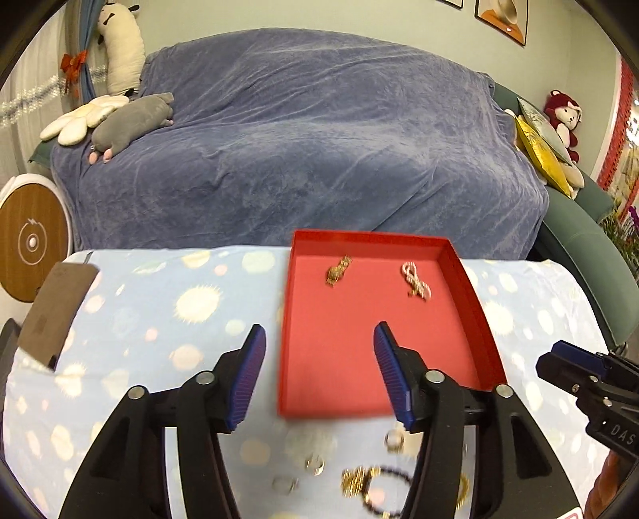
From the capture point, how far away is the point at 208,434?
4.7 cm

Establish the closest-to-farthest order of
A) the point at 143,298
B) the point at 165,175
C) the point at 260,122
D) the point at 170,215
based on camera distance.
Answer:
1. the point at 143,298
2. the point at 165,175
3. the point at 170,215
4. the point at 260,122

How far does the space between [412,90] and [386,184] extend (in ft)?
2.169

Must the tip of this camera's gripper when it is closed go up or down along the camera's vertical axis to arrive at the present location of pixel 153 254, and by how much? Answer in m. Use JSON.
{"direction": "up", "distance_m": 0.058}

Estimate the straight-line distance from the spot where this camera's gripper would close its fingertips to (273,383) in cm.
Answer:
14.8

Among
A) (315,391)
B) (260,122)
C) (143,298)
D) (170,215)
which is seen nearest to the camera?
(315,391)

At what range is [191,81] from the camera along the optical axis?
2.853 ft

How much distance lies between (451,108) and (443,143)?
13.04 inches

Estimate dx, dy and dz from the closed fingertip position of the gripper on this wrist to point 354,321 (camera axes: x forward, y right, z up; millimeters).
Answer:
(171, 41, -31)

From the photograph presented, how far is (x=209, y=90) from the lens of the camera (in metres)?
0.880

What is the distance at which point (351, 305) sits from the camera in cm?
31.7

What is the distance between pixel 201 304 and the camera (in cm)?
29.7

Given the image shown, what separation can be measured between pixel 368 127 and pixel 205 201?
2.201ft

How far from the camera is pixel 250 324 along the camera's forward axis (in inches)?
11.23

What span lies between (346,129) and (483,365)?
2.822 ft

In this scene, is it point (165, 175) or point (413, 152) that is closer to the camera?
point (165, 175)

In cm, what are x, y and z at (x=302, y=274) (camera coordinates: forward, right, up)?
(34.7, -2.7, -0.9)

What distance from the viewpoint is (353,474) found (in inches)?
6.94

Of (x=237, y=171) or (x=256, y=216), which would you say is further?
(x=256, y=216)

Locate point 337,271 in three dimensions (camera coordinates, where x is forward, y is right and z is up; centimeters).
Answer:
(34.2, 2.3, -0.5)

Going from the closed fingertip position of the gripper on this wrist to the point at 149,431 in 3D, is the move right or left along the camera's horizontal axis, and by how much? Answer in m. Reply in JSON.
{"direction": "left", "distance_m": 0.049}

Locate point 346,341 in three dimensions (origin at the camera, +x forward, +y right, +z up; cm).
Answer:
(28.1, 2.9, -8.6)

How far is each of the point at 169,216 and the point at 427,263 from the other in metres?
0.804

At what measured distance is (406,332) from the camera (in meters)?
0.293

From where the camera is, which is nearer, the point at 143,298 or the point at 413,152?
the point at 143,298

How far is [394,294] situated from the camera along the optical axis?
334 millimetres

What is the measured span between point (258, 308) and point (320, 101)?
37.34 inches
